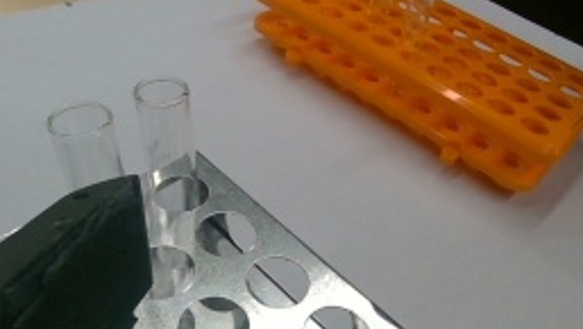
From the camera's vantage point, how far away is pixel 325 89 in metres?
0.362

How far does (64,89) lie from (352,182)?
18.8 cm

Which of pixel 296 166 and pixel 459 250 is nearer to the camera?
pixel 459 250

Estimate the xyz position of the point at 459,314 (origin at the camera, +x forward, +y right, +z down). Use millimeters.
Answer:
(233, 83, 74)

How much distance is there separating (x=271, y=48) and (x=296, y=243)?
0.265 metres

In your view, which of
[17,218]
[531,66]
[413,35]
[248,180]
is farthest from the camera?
[531,66]

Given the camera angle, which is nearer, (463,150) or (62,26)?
(463,150)

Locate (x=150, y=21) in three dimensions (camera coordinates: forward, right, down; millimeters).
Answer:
(401, -108, -111)

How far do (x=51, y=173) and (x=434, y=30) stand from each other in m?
0.263

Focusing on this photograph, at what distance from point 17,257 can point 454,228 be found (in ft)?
0.813

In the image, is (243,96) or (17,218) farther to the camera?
(243,96)

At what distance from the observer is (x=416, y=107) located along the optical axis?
12.70 inches

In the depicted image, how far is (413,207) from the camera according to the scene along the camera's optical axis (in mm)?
284

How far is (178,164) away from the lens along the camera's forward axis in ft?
0.517

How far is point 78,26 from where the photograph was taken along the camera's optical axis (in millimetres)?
380

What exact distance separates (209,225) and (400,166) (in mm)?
178

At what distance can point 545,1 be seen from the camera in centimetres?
103.3

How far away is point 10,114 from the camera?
0.980ft

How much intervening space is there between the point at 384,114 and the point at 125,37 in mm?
198

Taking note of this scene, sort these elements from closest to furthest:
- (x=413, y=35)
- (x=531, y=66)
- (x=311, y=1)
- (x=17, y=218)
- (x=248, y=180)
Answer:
1. (x=17, y=218)
2. (x=248, y=180)
3. (x=413, y=35)
4. (x=531, y=66)
5. (x=311, y=1)

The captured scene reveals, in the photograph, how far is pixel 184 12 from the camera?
419 mm

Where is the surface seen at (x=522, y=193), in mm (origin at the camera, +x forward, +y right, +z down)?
(306, 150, 19)

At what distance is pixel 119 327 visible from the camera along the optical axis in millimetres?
80
